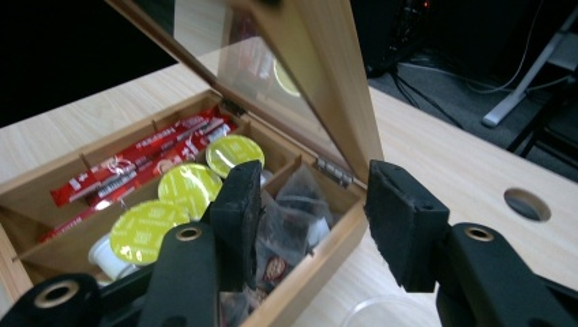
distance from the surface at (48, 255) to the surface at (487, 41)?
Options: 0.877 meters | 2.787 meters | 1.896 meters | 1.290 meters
1.896 meters
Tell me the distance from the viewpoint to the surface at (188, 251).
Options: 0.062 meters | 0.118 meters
0.062 meters
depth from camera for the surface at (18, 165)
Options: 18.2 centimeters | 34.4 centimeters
34.4 centimeters
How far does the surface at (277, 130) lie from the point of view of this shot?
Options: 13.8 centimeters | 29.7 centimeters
29.7 centimeters
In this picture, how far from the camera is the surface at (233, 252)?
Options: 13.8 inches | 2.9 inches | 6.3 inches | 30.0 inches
2.9 inches
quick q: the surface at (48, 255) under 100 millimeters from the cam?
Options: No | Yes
No
